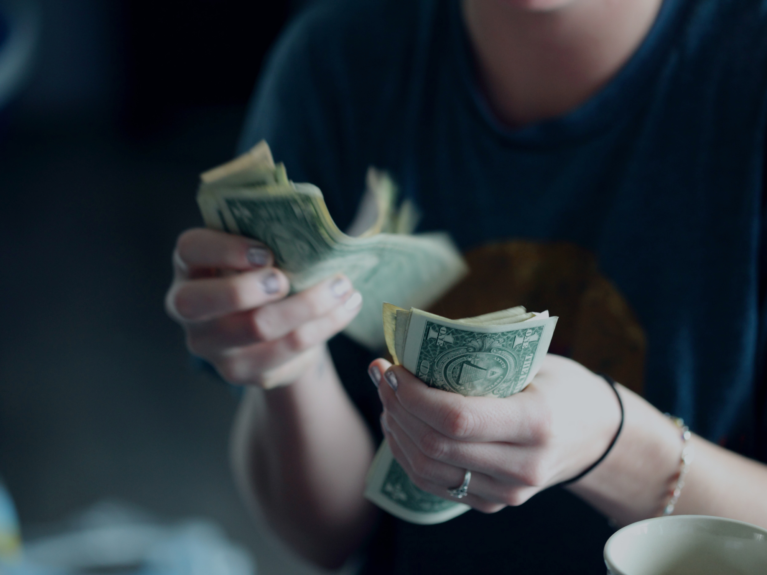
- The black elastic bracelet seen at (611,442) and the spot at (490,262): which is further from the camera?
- the spot at (490,262)
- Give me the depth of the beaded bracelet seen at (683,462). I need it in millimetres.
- ~466 millimetres
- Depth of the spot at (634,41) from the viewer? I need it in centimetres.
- ~61.8 centimetres
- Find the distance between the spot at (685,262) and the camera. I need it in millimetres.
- ~590 millimetres
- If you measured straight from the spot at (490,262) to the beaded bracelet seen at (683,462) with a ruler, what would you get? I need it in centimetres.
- ~19.5 centimetres
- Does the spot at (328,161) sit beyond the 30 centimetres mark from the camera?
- yep
